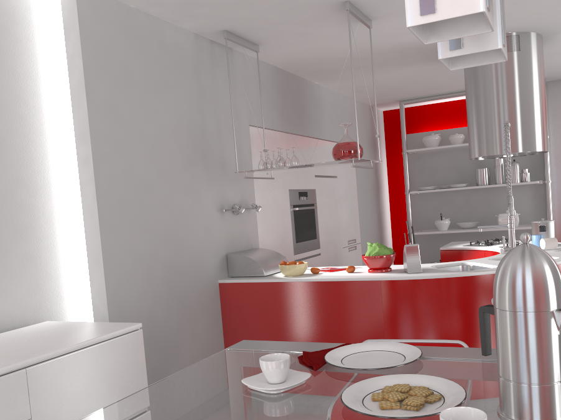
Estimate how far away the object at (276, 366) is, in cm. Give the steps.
Edge pixels: (274, 353), (274, 384)
Physical size ≈ 6.2 cm
Size in pixels = 384 - 353 = 31 px
Focal length ≈ 550 px
Depth = focal length * physical size / size in pixels = 550 * 6.2 / 31 = 110.0 cm
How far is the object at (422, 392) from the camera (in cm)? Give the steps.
Edge pixels: (409, 390), (433, 393)
Physical size ≈ 4.2 cm
Size in pixels = sqrt((433 - 409)^2 + (393 - 390)^2) = 24 px
Depth = focal length * physical size / size in pixels = 550 * 4.2 / 24 = 96.2 cm
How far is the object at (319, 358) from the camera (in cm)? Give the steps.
Edge pixels: (302, 352), (338, 347)
Physical size ≈ 8.4 cm
Size in pixels = sqrt((338 - 302)^2 + (352 - 347)^2) = 36 px
Depth = focal length * physical size / size in pixels = 550 * 8.4 / 36 = 128.3 cm
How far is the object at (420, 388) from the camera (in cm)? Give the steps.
Edge pixels: (409, 390), (430, 390)
Physical size ≈ 3.7 cm
Size in pixels = 430 - 409 = 21 px
Depth = focal length * physical size / size in pixels = 550 * 3.7 / 21 = 96.9 cm
